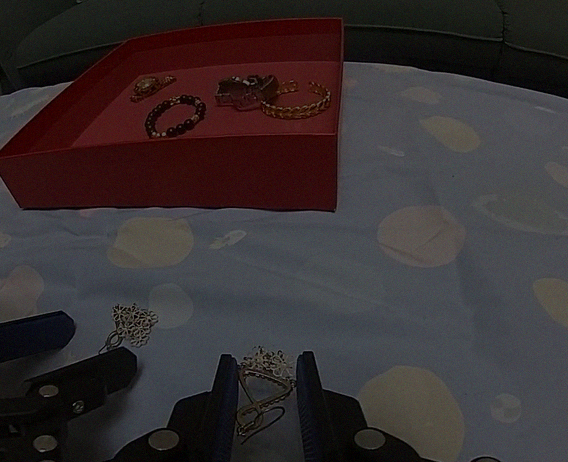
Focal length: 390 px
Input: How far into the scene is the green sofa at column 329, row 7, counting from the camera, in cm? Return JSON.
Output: {"answer_cm": 76.4}
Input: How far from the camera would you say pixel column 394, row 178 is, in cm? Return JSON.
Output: {"answer_cm": 23.5}
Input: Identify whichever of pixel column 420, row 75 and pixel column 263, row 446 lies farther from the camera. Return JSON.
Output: {"answer": "pixel column 420, row 75"}
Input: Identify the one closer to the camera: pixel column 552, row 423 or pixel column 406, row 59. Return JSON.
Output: {"answer": "pixel column 552, row 423"}
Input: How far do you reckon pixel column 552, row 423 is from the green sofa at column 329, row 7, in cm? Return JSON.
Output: {"answer_cm": 85.9}
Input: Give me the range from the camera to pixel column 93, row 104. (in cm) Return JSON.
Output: {"answer_cm": 33.5}
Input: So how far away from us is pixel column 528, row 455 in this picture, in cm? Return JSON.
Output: {"answer_cm": 11.2}
